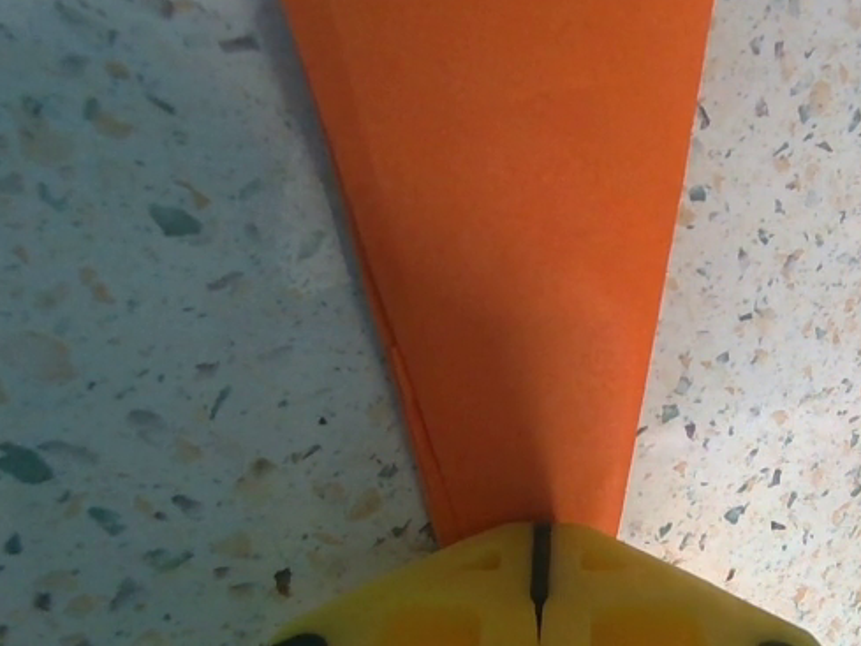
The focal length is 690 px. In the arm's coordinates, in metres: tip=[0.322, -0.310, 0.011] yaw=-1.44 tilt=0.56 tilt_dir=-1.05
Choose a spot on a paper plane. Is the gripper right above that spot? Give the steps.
Paper plane: pixel (515, 154)
Where the gripper would land: (532, 553)
Gap right in the image ~ -0.004 m
Gap up in the image ~ 0.054 m
Image right, in the arm's axes = (cos(yaw), sin(yaw)) = (cos(-1.44), sin(-1.44)) = (0.130, -0.991)
Image up, in the arm's axes = (-sin(yaw), cos(yaw)) = (0.991, 0.130)
Move = gap right * image right + gap up * image up = -0.004 * (0.130, -0.991) + 0.054 * (0.991, 0.130) = (0.053, 0.011) m
Goal = tip + move = (0.322, -0.310) + (0.053, 0.011) = (0.375, -0.299) m
Distance to move = sqrt(0.053**2 + 0.011**2) = 0.054 m
Lined up (within 0.02 m)? 0.054 >= 0.02, so no
